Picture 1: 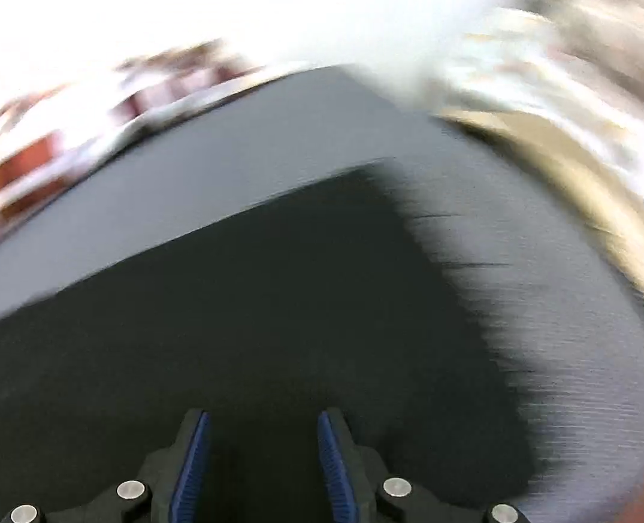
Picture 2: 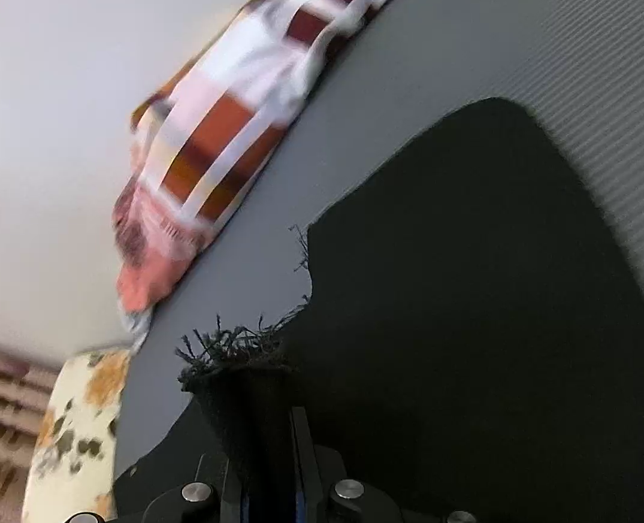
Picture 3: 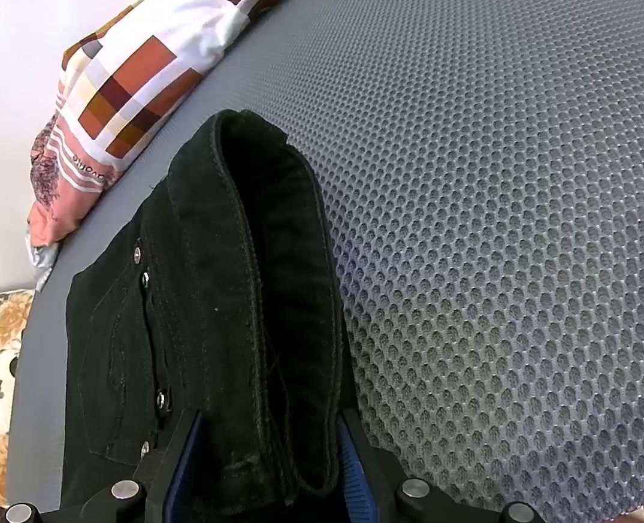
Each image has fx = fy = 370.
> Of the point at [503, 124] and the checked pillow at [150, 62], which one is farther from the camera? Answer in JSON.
{"result": "checked pillow at [150, 62]"}
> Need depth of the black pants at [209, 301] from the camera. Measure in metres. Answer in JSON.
{"result_m": 0.120}
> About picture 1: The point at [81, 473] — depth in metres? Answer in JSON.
{"result_m": 0.122}
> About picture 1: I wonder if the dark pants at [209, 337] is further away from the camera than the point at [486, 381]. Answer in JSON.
{"result": true}
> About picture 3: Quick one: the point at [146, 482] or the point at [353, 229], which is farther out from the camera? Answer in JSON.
{"result": "point at [353, 229]"}
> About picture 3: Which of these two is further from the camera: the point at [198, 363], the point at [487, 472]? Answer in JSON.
{"result": "point at [198, 363]"}
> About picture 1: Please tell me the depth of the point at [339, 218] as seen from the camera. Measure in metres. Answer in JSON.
{"result_m": 0.207}
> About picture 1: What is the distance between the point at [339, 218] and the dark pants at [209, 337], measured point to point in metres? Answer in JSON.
{"result_m": 0.096}
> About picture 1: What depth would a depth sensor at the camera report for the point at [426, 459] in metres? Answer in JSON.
{"result_m": 0.105}
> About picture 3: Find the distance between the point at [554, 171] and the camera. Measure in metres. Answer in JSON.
{"result_m": 0.121}
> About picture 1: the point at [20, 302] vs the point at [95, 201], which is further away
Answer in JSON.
{"result": "point at [95, 201]"}
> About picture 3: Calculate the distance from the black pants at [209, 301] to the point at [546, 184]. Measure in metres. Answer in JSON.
{"result_m": 0.133}
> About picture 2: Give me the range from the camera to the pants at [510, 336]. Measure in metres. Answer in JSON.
{"result_m": 0.139}
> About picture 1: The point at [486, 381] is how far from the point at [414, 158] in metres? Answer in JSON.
{"result_m": 0.156}
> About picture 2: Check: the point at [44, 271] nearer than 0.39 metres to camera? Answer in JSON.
{"result": false}
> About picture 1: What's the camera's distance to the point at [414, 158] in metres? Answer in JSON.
{"result_m": 0.232}
